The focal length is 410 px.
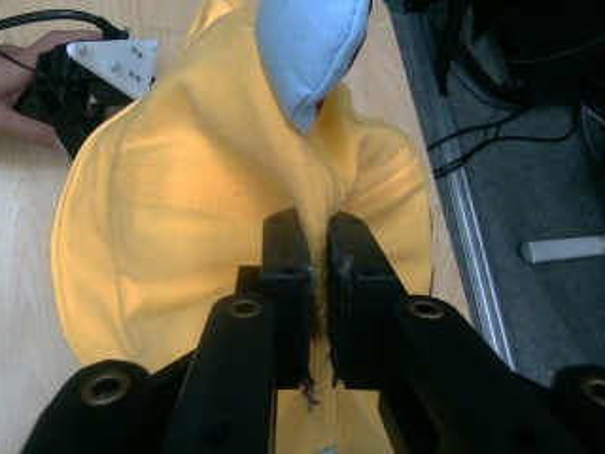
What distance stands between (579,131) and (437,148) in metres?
0.730

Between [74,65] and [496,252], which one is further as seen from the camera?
[496,252]

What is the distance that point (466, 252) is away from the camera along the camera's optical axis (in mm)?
1355

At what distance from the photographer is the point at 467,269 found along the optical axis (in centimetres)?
134.2

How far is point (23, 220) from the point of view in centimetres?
35.6

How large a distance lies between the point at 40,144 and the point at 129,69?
120 mm

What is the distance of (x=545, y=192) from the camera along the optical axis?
5.124ft

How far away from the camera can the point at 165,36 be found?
1.490 feet

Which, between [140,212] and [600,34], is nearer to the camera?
[140,212]

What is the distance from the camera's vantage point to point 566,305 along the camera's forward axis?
1.460 meters

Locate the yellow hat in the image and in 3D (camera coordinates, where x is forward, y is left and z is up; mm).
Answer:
(182,218), at (133, 40, 3)

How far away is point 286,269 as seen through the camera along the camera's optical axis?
0.264 feet

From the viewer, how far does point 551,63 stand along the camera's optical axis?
4.333 feet

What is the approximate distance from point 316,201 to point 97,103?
0.903ft

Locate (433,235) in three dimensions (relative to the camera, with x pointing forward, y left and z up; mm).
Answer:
(529, -163, -11)

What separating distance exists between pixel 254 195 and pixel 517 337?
1450 mm

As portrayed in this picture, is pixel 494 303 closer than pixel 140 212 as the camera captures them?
No

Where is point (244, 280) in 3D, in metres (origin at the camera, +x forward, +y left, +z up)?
(0.089, 0.013, -0.012)
